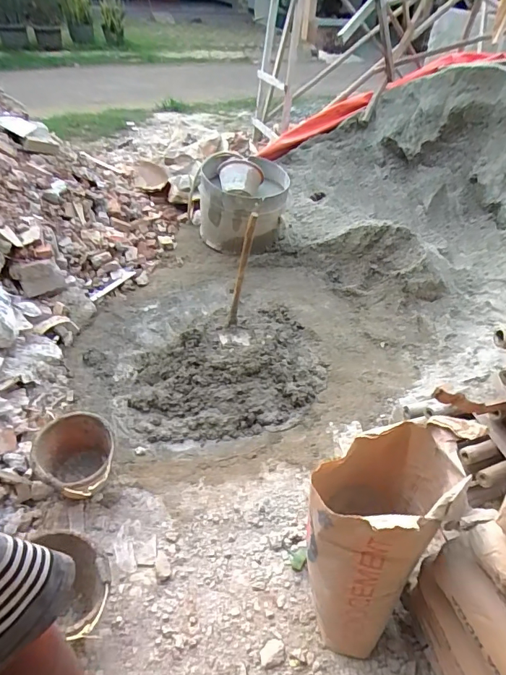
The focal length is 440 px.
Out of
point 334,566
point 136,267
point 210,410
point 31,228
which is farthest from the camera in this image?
point 136,267

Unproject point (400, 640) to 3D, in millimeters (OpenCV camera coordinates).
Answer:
(402, 830, 1198)

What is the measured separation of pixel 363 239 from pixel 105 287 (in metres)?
1.577

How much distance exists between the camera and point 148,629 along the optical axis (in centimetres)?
119.1

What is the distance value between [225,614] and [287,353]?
113.5cm

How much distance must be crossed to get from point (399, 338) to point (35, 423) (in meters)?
1.822

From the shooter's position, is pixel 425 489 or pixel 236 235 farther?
pixel 236 235

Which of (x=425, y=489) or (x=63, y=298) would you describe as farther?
(x=63, y=298)

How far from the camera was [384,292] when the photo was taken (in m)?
2.674

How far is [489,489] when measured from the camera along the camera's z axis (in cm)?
133.1

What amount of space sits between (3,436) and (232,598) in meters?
0.959

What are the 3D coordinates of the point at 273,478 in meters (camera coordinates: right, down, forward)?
(0.078, 0.535, 1.668)

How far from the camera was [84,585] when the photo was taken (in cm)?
127.9

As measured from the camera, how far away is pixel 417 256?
8.588 feet

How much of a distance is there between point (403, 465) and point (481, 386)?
0.346 meters

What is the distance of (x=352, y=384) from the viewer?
2081 millimetres

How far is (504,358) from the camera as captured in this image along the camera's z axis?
229.6 cm

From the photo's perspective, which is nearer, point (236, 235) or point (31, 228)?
point (31, 228)

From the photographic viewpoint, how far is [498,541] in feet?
2.866

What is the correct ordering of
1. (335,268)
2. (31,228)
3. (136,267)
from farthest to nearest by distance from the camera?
(335,268) > (136,267) > (31,228)

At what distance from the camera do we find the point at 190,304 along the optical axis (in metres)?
2.477

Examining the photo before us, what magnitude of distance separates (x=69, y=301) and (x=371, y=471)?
168.3 centimetres

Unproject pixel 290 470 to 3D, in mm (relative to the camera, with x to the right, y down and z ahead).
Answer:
(143, 512, 1680)
